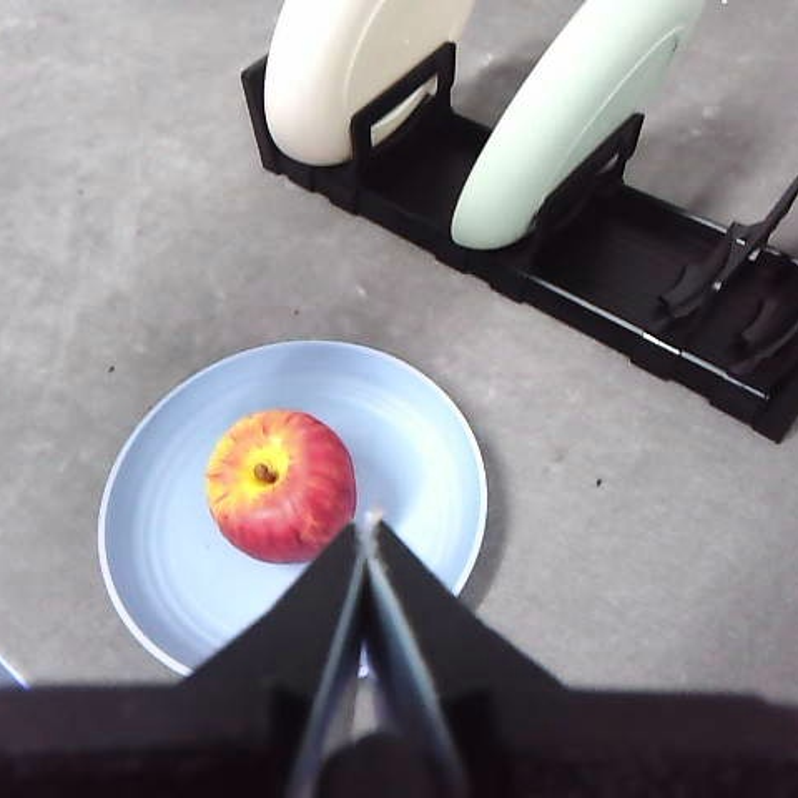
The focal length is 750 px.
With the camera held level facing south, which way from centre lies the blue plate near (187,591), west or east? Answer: east
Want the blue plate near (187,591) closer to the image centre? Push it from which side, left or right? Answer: left
